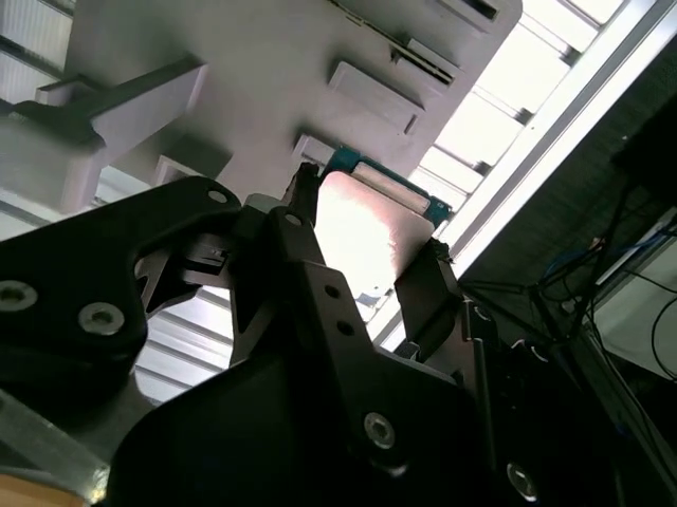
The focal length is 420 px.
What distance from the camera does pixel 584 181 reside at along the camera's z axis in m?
1.140

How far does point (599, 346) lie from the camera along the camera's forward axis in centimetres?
105.9

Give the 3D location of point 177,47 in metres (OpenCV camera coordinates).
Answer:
(-0.092, -0.119, 0.241)

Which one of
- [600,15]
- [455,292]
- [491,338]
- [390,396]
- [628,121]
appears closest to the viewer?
[390,396]

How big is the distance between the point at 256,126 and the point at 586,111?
204 millimetres

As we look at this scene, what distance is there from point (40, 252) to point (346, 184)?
8.7cm

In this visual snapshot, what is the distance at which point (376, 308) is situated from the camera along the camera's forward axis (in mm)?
345

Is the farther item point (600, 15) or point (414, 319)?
point (600, 15)

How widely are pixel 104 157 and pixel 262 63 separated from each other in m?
0.131

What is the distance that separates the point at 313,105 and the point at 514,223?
1100 mm

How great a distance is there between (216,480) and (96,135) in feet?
0.418

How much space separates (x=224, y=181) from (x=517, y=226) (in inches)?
43.93

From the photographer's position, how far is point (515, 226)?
1222mm

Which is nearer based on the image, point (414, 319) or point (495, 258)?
point (414, 319)

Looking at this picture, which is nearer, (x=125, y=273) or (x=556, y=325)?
(x=125, y=273)

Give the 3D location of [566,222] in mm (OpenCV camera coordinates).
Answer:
(666, -84, 1209)

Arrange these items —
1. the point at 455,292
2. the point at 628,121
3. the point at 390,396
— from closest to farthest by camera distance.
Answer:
1. the point at 390,396
2. the point at 455,292
3. the point at 628,121

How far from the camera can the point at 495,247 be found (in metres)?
1.262

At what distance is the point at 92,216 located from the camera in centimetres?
8.0

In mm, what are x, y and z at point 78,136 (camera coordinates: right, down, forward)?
(-83, -37, 134)

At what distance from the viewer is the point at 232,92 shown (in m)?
0.253

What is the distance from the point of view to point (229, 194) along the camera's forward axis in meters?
0.109

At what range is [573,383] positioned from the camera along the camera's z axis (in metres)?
0.101
